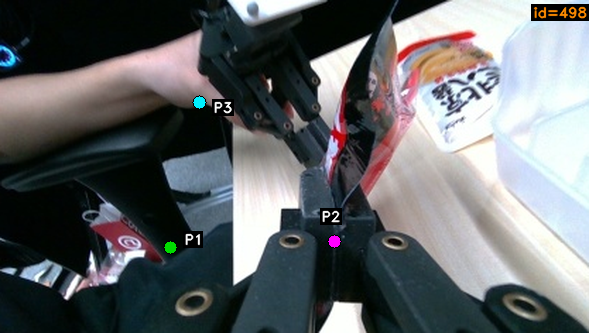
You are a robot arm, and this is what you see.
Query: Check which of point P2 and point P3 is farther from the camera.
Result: Point P3
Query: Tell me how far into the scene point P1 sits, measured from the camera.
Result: Approximately 17.7 inches
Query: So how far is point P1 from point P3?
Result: Approximately 10.5 inches
